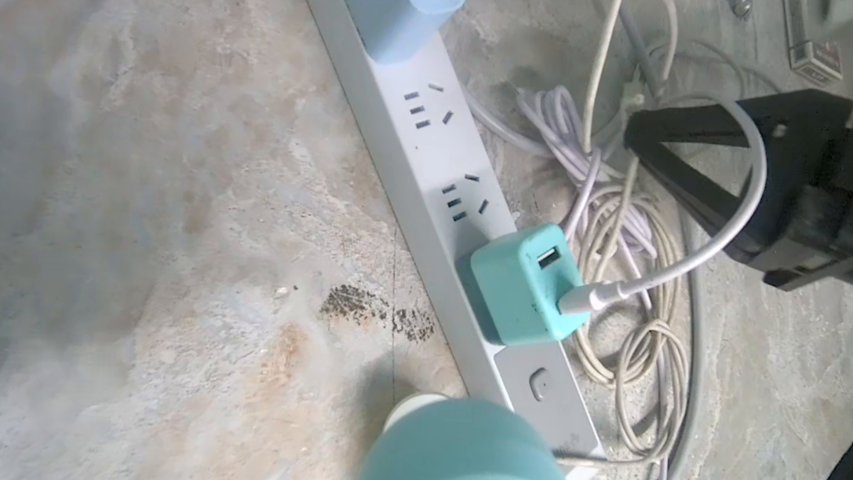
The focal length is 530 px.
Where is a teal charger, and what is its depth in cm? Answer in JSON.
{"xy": [524, 267], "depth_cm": 20.3}
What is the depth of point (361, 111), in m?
0.248
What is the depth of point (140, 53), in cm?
21.1
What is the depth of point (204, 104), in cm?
22.0
